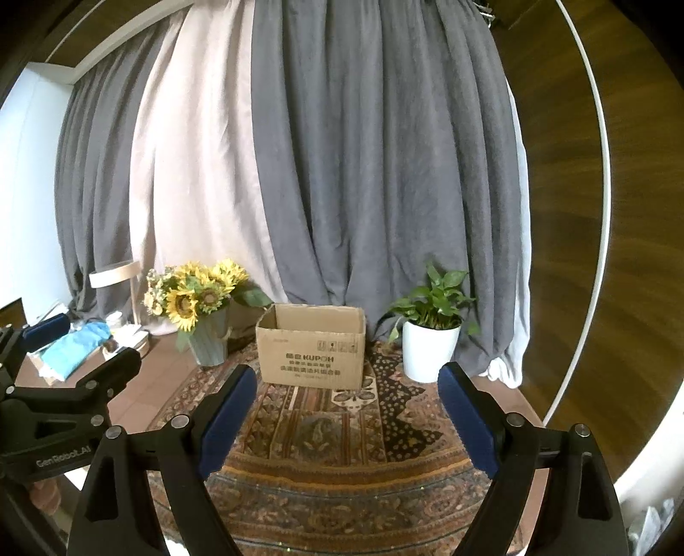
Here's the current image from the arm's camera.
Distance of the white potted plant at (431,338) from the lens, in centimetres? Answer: Around 54.0 cm.
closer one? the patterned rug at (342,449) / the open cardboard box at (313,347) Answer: The patterned rug, I think.
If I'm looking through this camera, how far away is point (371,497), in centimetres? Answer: 30.9 cm.
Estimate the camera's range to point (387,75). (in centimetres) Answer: Around 50.5 cm.
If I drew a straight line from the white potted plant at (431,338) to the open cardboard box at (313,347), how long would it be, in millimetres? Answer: Best guess: 252 mm.
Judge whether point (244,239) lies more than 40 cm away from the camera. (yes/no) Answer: Yes.
